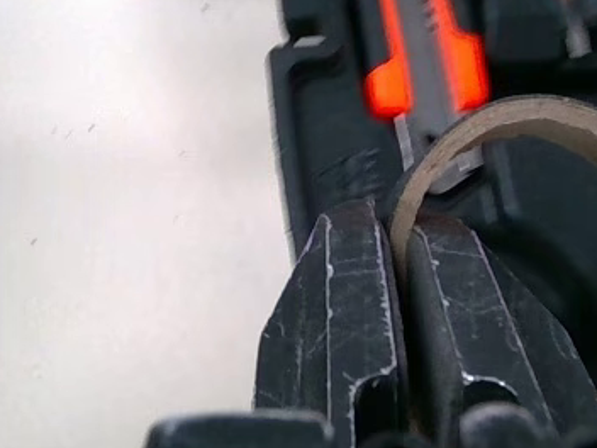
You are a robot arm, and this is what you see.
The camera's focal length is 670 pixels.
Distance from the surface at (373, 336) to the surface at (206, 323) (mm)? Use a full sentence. In the real scene, the surface at (206, 323) and the surface at (373, 336) are separated by 100mm, point to point.
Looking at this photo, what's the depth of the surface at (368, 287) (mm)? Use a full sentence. The distance between the lens and the surface at (368, 287) is 74mm.
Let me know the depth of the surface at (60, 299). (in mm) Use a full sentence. In camera coordinates, the surface at (60, 299) has a depth of 164mm.
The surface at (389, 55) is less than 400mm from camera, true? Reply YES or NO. YES
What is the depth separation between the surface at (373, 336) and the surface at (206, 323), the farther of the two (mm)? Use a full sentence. Subtracting the depth of the surface at (373, 336) from that of the surface at (206, 323) gives 94mm.
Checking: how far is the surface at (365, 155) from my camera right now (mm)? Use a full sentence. The camera's distance to the surface at (365, 155) comes out to 156mm.
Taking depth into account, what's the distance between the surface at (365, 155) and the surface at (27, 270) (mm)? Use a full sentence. The estimated distance from the surface at (27, 270) to the surface at (365, 155) is 87mm.
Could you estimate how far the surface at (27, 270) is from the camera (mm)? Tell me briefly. The surface at (27, 270) is at a depth of 167mm.
